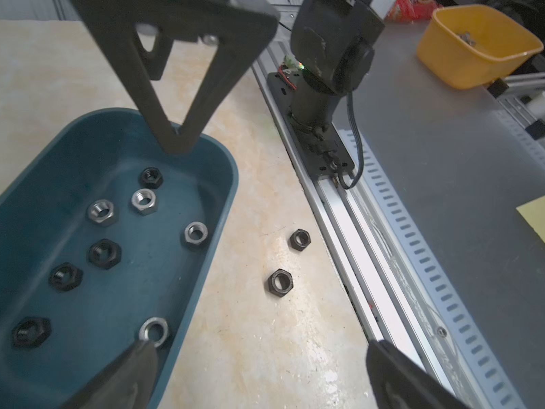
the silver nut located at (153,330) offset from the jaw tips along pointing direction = 77mm
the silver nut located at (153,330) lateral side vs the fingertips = left
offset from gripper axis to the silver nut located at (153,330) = left 90mm, down 88mm
